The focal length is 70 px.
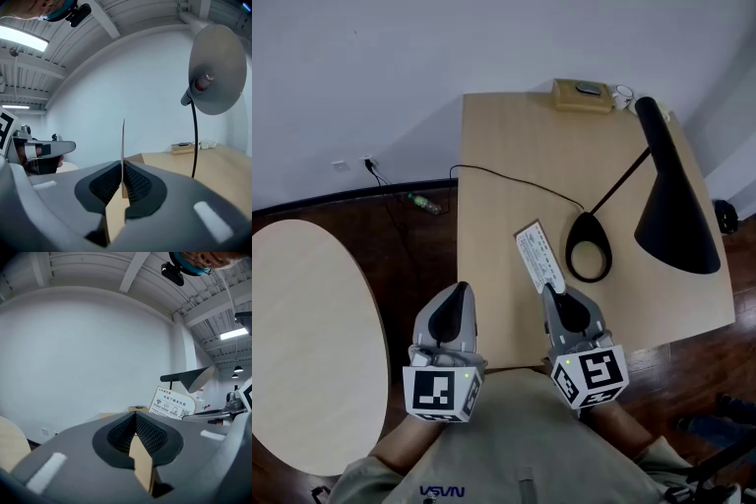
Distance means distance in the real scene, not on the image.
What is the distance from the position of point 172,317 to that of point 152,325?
910 mm

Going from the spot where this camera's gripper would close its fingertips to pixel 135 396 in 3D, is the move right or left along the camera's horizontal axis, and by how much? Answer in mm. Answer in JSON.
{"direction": "right", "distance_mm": 113}

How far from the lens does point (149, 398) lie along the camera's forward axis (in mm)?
1083

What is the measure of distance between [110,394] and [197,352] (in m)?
3.22

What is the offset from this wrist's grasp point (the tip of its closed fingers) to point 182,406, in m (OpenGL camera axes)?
(0.115, -0.018, -0.032)

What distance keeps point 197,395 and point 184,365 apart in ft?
3.37

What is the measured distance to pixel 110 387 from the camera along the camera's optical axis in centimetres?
90.7

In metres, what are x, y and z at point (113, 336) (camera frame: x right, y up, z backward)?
(-0.178, 0.557, -0.929)

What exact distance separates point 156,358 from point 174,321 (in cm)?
124.5

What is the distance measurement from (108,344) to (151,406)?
928 mm

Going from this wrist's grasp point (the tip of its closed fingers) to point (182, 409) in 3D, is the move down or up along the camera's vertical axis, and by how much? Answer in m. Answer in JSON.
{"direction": "down", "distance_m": 0.025}

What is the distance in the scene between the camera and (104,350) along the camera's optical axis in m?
0.89

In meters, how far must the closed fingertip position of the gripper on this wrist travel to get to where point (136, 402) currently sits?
0.96

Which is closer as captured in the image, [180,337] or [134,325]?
[134,325]

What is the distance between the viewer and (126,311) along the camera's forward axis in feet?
3.28

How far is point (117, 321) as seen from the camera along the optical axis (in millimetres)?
945

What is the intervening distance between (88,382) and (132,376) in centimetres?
55.2

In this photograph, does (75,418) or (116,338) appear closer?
(75,418)

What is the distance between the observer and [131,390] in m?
0.99

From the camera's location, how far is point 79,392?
0.79 metres

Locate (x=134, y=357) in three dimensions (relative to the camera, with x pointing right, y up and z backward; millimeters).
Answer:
(120, 299, -1024)

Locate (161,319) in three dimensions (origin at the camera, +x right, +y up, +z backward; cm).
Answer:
(75.1, 129.7, -126.6)

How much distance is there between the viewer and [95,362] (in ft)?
2.81

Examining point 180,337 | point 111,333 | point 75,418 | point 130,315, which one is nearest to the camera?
point 75,418

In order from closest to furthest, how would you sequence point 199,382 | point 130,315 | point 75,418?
point 199,382 → point 75,418 → point 130,315

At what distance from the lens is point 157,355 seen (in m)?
1.17
